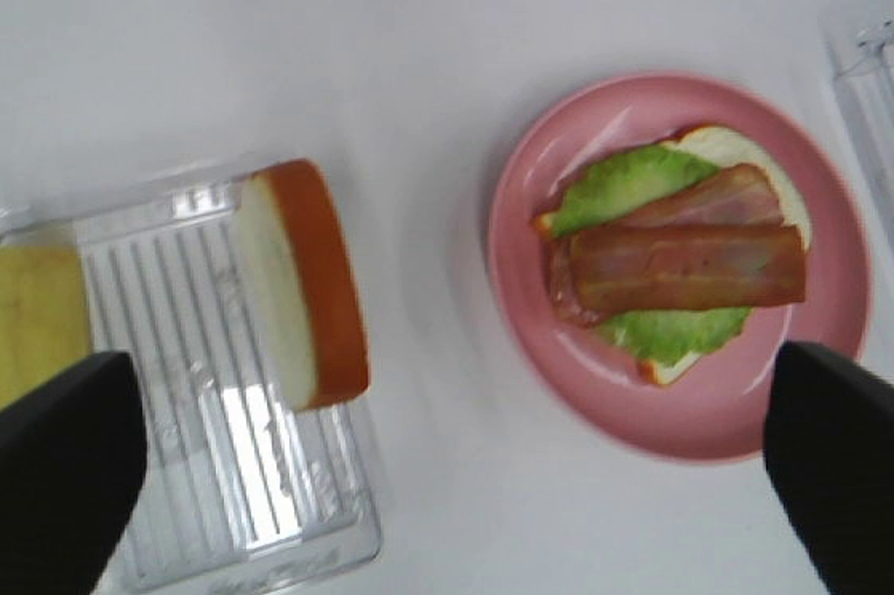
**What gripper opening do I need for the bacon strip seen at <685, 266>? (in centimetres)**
Approximately 4.3 cm.

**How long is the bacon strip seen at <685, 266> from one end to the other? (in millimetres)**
Approximately 127 mm.

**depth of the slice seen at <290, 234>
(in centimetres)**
Approximately 28.6 cm.

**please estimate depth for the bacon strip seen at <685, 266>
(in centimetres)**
Approximately 40.8 cm.

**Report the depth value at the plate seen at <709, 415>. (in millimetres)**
Approximately 420 mm.

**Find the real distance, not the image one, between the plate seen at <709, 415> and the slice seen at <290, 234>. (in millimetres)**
Approximately 257 mm.

